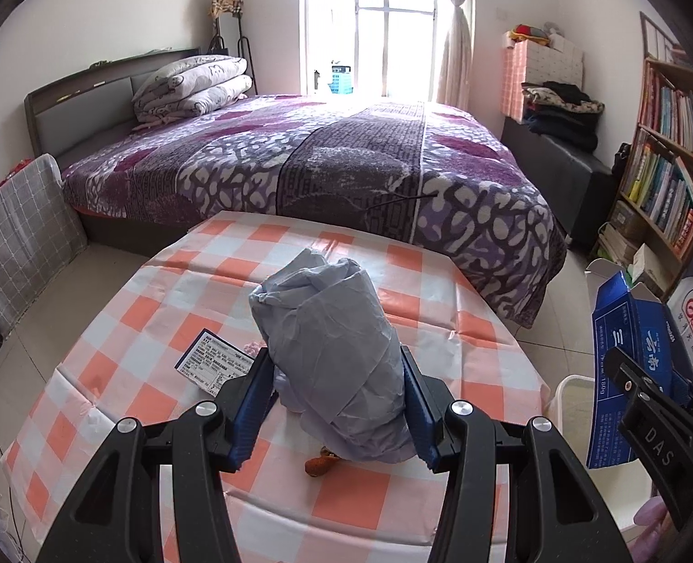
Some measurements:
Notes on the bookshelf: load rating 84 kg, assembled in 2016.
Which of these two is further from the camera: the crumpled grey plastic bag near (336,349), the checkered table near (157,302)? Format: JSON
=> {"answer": "checkered table"}
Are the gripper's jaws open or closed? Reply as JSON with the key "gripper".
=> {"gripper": "open"}
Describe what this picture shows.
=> A black gripper reaches over an orange and white checked tabletop with a crumpled pale grey bundle on it, in a bedroom with a large bed, a bright window and a bookshelf.
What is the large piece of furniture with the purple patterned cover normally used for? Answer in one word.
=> Sleeping
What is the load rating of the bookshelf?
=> 84 kg
